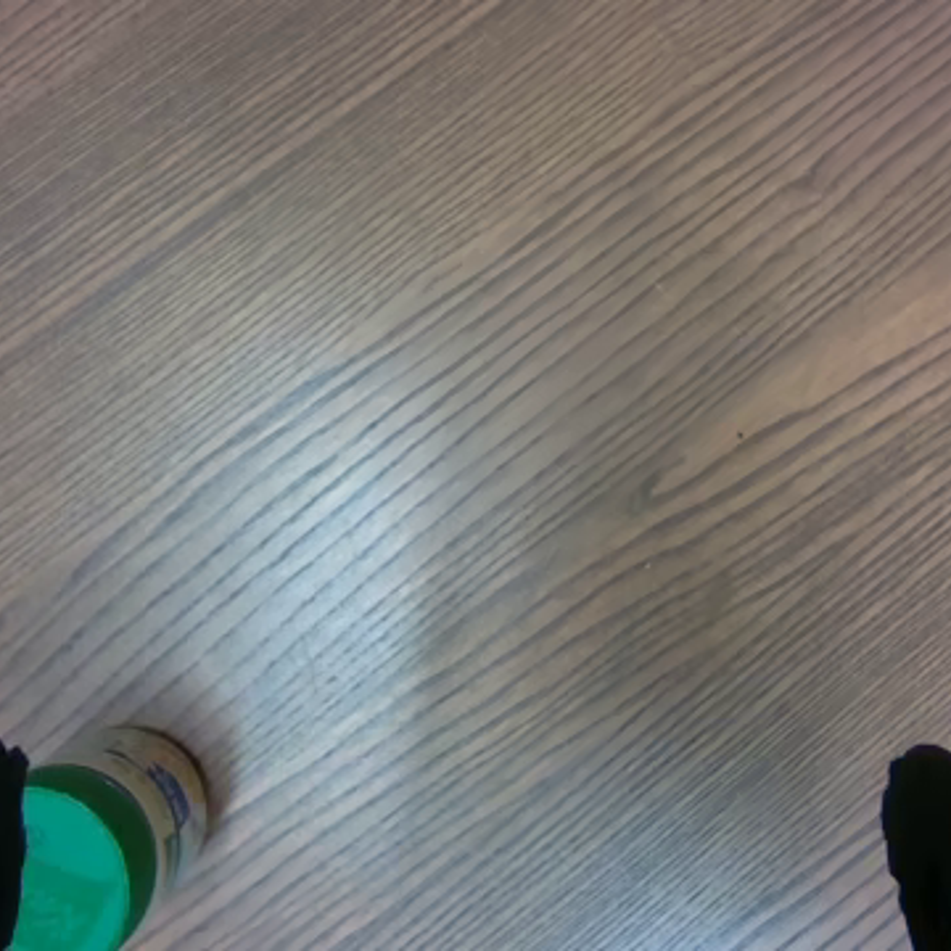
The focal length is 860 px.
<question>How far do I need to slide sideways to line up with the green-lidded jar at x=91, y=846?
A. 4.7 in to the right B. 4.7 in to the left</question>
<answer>B</answer>
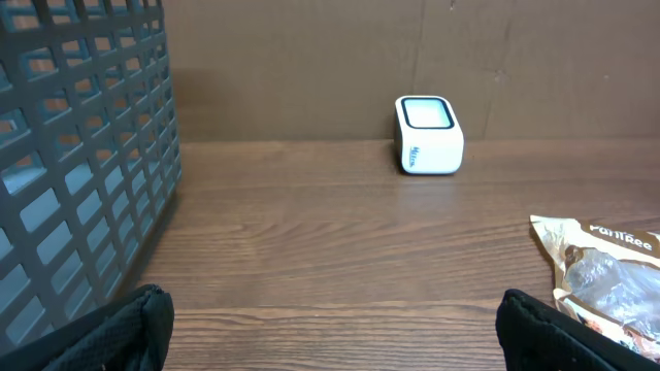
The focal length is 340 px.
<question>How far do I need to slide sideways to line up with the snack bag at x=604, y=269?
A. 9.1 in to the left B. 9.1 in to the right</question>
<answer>B</answer>
